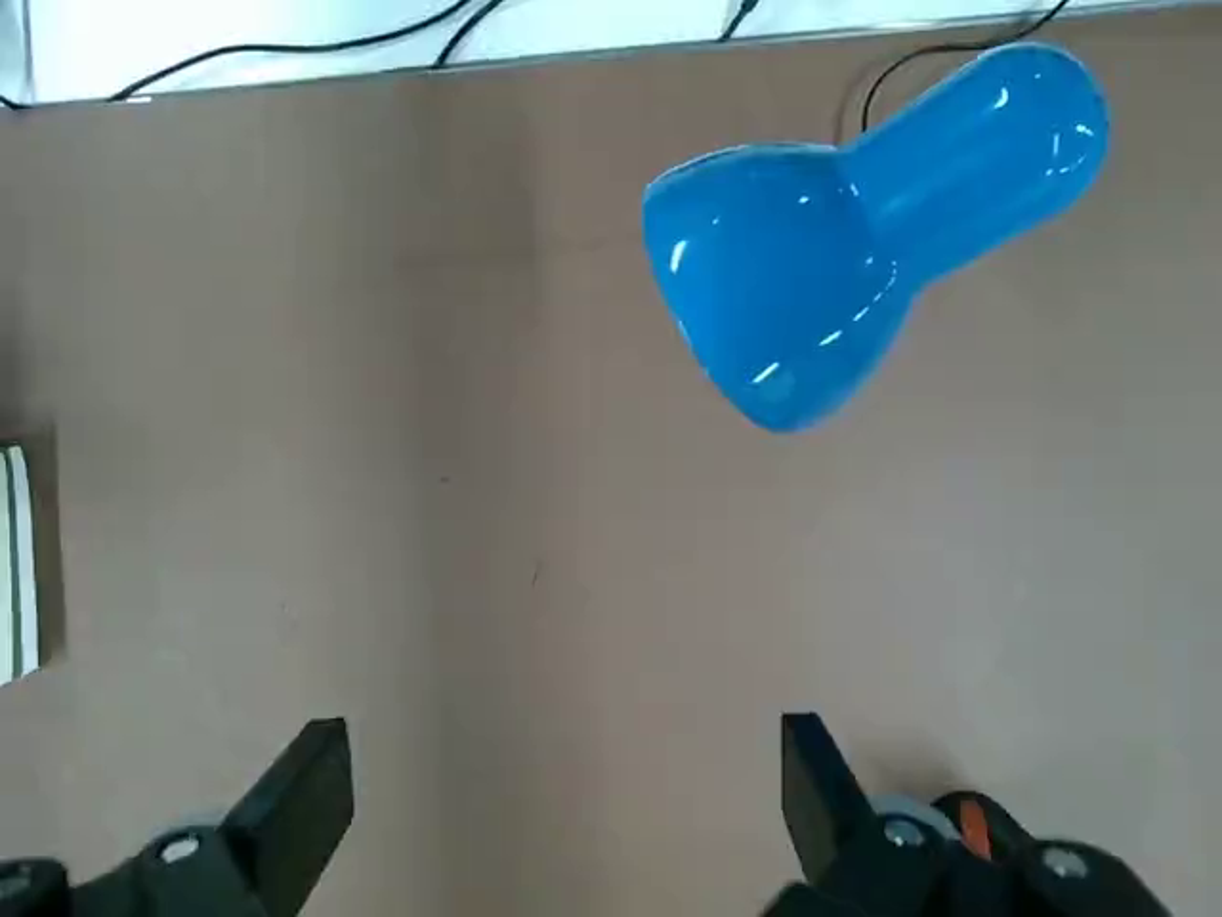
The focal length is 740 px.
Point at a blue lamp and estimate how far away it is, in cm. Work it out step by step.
Pixel: (860, 230)
Endpoints: (678, 328), (1108, 113)
Span in the image = √((1108 - 678)² + (328 - 113)²) = 481 px
True span ≈ 13.9 cm
Depth = focal length × true span / span in the image = 740 × 13.9 / 481 = 21.4 cm
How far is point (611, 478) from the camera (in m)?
0.56
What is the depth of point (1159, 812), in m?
0.56
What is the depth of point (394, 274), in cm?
54.9
